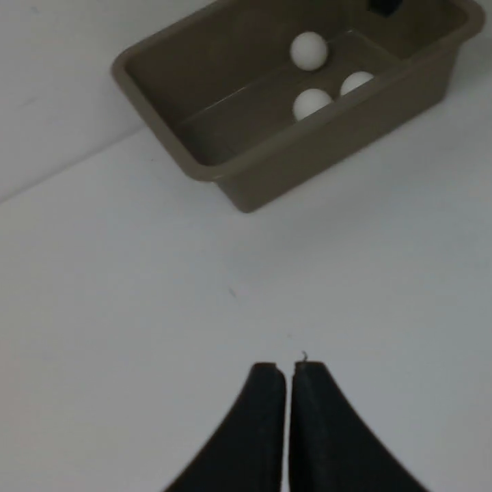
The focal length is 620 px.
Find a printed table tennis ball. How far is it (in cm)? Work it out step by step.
Position in the image: (309, 50)
Edge pixels: (309, 31), (309, 70)
Size in the image = 70 − 31 = 39 px
True size ≈ 3.9 cm
Depth = focal length × true size / size in the image = 620 × 3.9 / 39 = 62.0 cm
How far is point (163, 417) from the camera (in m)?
0.466
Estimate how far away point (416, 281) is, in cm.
49.1
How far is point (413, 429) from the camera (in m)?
0.420
